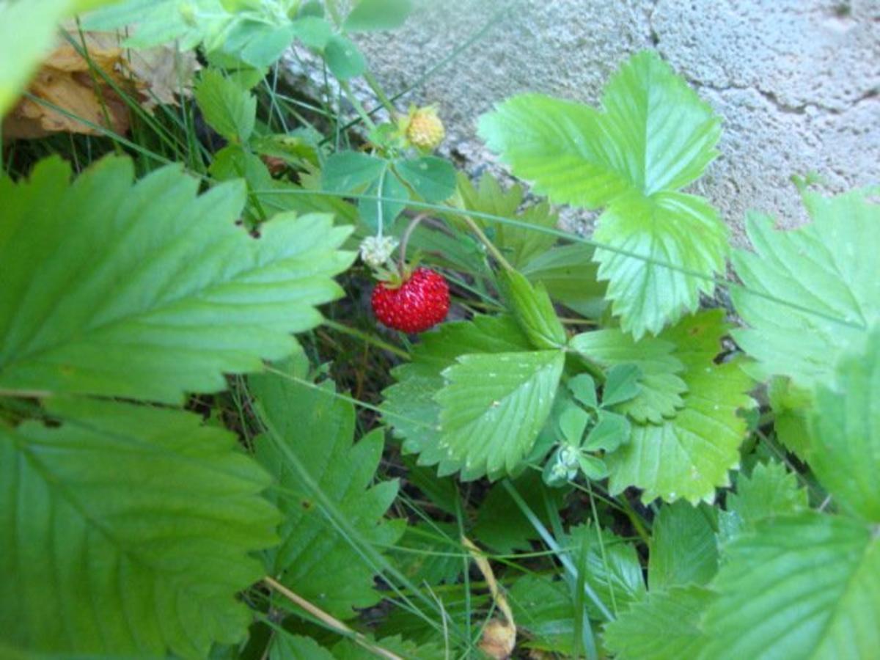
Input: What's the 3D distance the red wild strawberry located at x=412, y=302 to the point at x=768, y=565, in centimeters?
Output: 7.5 cm.
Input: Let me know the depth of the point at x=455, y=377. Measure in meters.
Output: 0.220 m.
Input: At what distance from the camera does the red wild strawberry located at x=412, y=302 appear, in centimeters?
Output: 22.1 cm.
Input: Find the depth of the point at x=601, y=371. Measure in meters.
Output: 0.228 m.
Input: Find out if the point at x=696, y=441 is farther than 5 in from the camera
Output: Yes.
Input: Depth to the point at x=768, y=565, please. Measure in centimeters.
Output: 17.7 cm.
